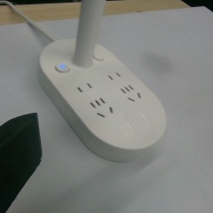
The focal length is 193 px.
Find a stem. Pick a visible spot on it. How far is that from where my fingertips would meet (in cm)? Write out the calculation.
Where the fingertips would meet: pixel (133, 117), depth: about 11.2 cm
Stem: pixel (86, 30), depth: about 19.4 cm
Ahead = object depth - fingertip depth = 19.4 - 11.2 = 8.2 cm
Right of the fingertips: about -4.0 cm
Down from the fingertips: about -8.3 cm
Straight-line distance = sqrt(ahead^2 + right^2 + down^2) = sqrt(8.2^2 + (-4.0)^2 + (-8.3)^2) = 12.3 cm
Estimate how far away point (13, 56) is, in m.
0.25
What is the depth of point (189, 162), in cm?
22.0
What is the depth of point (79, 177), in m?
0.18
